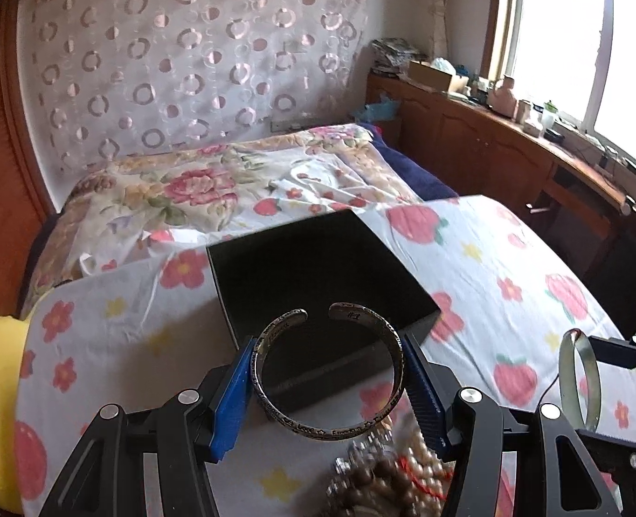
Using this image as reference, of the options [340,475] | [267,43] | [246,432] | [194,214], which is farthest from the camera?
[267,43]

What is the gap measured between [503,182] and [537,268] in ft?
3.742

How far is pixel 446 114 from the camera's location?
1.351 meters

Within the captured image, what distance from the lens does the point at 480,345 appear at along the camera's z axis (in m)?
0.212

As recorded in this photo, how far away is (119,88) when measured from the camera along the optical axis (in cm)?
120.4

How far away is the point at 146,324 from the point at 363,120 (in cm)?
174.4

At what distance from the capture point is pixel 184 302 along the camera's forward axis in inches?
9.33

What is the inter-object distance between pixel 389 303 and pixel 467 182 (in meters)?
1.455

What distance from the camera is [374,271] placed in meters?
0.224

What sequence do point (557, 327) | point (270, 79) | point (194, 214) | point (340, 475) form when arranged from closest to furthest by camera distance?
point (340, 475) → point (557, 327) → point (194, 214) → point (270, 79)

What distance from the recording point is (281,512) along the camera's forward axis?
0.122 metres

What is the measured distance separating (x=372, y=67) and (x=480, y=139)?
1099mm

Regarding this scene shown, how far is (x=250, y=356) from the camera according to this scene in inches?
4.14

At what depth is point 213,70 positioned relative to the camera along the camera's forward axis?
1426mm

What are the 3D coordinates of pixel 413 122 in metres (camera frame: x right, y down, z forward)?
(0.597, -0.866, 1.605)

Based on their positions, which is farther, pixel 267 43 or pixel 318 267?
pixel 267 43

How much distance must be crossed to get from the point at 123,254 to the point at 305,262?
1.809 ft

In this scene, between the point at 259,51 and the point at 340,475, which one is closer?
the point at 340,475

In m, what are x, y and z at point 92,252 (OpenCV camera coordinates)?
(-0.605, -0.021, 0.594)

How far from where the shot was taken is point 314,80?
67.38 inches

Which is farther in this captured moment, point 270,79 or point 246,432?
point 270,79

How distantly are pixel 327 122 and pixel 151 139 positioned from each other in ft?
4.084

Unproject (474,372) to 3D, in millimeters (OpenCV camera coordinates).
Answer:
(126, 92, 194)
